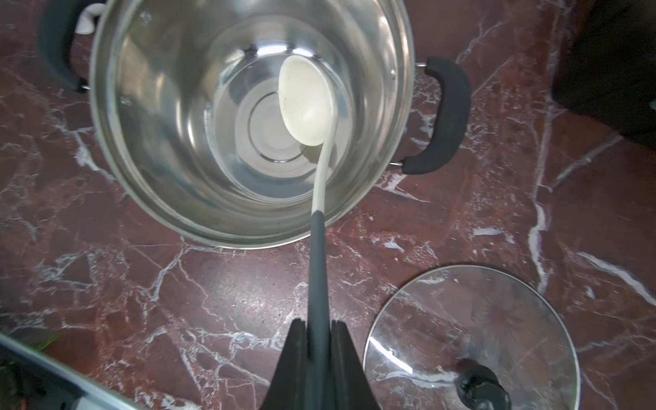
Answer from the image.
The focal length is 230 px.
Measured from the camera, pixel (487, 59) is 29 cm away.
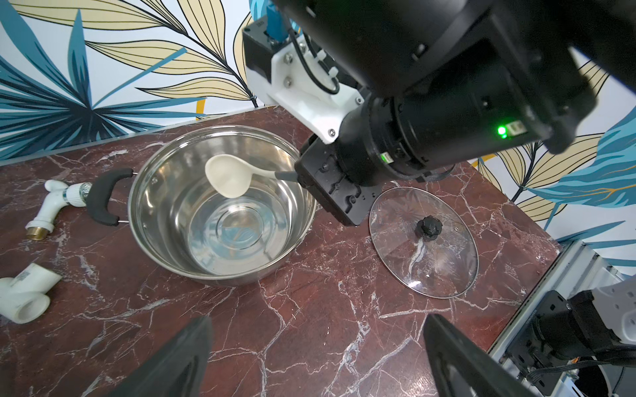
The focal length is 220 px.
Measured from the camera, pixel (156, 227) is 31 cm away.
